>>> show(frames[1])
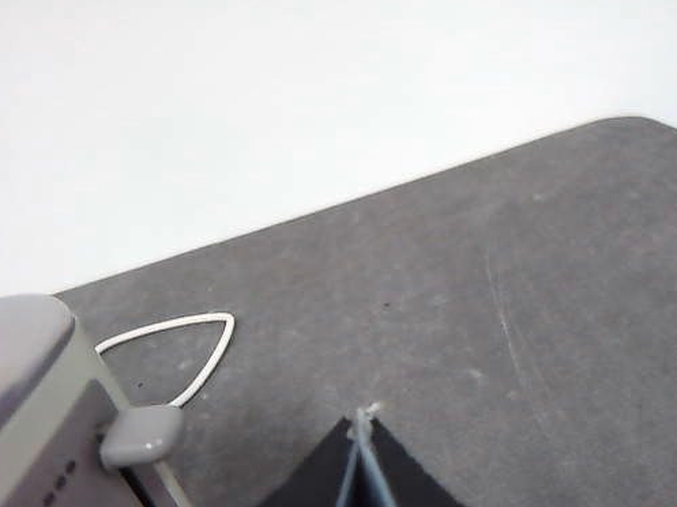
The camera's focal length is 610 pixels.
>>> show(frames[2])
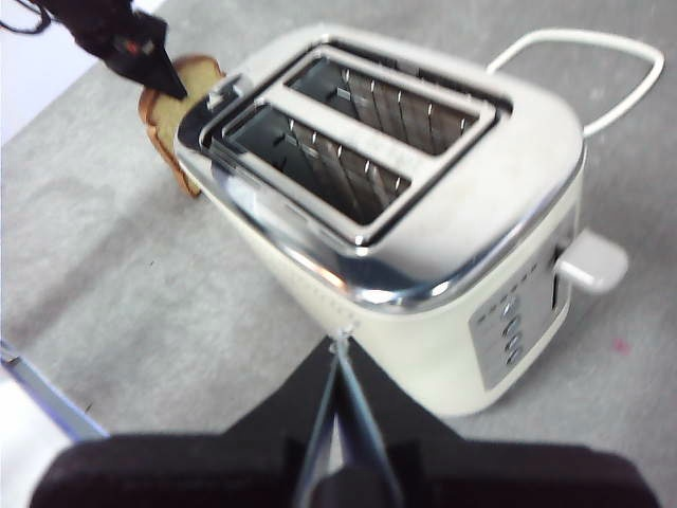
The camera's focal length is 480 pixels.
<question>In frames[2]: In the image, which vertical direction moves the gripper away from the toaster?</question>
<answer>down</answer>
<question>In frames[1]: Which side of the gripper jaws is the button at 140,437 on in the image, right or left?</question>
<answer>left</answer>
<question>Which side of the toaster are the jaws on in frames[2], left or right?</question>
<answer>left</answer>
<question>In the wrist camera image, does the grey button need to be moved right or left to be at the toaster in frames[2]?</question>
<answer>left</answer>
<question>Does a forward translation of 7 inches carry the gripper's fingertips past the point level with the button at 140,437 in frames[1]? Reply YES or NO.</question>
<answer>YES.</answer>
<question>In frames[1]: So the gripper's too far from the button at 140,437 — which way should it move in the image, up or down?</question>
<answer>down</answer>
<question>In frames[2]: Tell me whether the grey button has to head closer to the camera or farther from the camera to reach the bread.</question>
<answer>farther</answer>
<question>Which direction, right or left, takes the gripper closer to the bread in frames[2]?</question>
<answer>left</answer>
